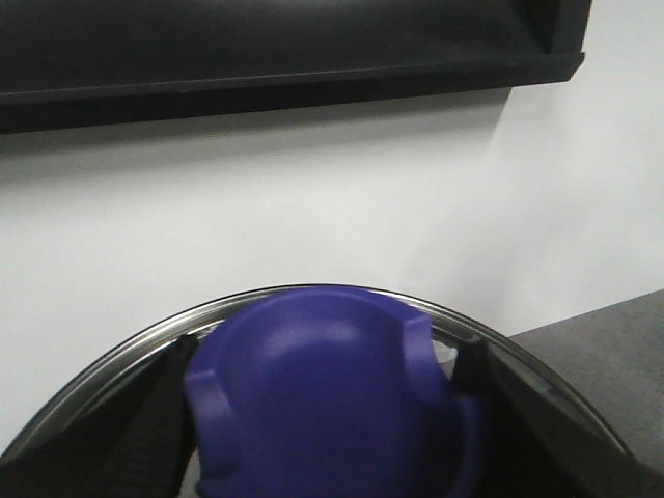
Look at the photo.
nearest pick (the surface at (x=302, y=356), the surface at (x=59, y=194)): the surface at (x=302, y=356)
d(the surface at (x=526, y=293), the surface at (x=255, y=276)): 32.5 centimetres
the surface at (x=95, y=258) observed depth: 38.7 centimetres
